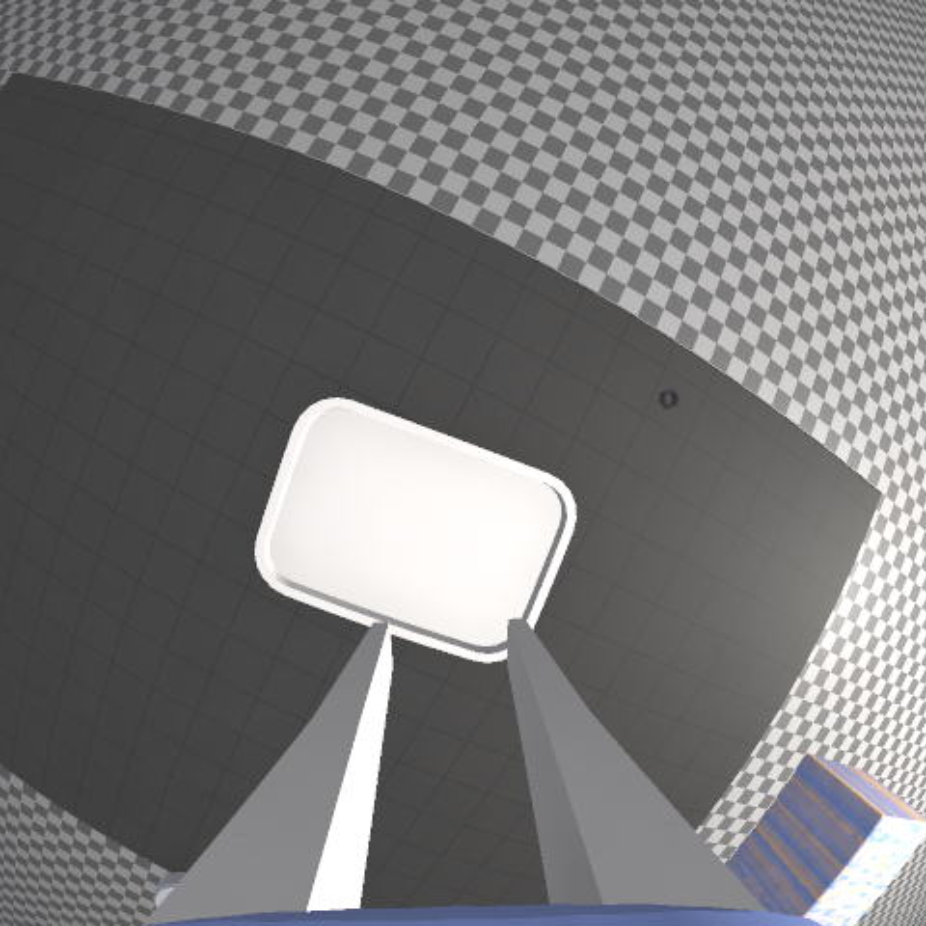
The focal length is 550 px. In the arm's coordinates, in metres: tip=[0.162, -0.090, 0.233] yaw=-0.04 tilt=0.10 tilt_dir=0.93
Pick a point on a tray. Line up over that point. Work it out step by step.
Tray: at (411, 529)
Going straight down, the gripper lands at: (427, 518)
Error right in the picture ≈ -0.010 m
Error up in the picture ≈ -0.007 m
Picture right, in the arm's axes = (cos(yaw), sin(yaw)) = (cos(-0.04), sin(-0.04)) = (0.999, -0.040)
Picture up, in the arm's axes = (-sin(yaw), cos(yaw)) = (0.040, 0.999)
Move = error right · picture right + error up · picture up = -0.010 · (0.999, -0.040) + (-0.007) · (0.040, 0.999) = (-0.010, -0.007) m
Target = tip + move = (0.162, -0.090) + (-0.010, -0.007) = (0.152, -0.097) m
Length of the move = √((-0.010)² + (-0.007)²) = 0.012 m
Lined up before the move (within 0.02 m)? 0.012 < 0.02, so yes
